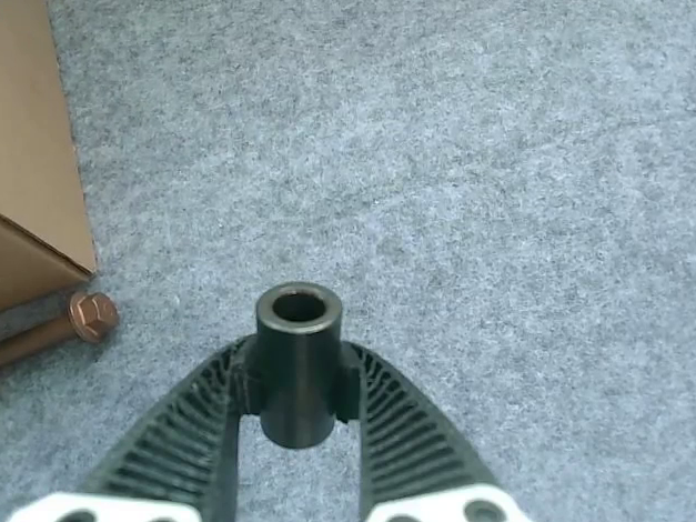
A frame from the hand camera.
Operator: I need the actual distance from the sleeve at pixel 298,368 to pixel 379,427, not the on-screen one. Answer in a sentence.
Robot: A string stretched from the sleeve at pixel 298,368 to pixel 379,427 would measure 0.022 m.
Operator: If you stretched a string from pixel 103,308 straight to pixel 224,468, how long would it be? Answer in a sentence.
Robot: The distance separating pixel 103,308 and pixel 224,468 is roughly 0.127 m.
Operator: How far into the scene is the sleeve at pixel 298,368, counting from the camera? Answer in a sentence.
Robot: The z-distance from the camera to the sleeve at pixel 298,368 is 0.108 m.
